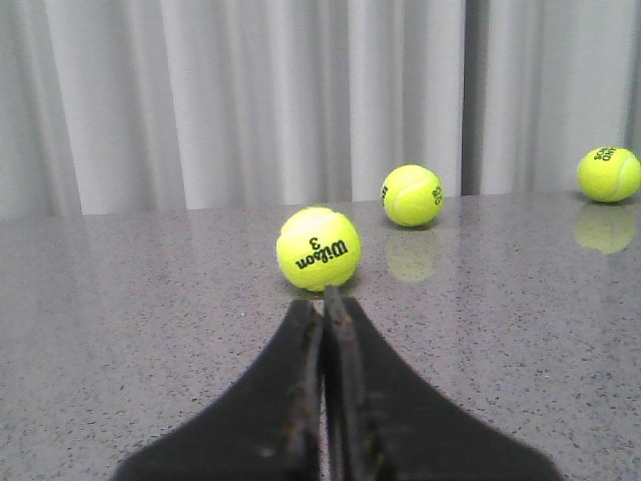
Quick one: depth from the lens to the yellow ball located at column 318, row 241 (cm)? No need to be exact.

37 cm or so.

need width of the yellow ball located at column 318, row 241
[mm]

Around 65 mm, I'd say.

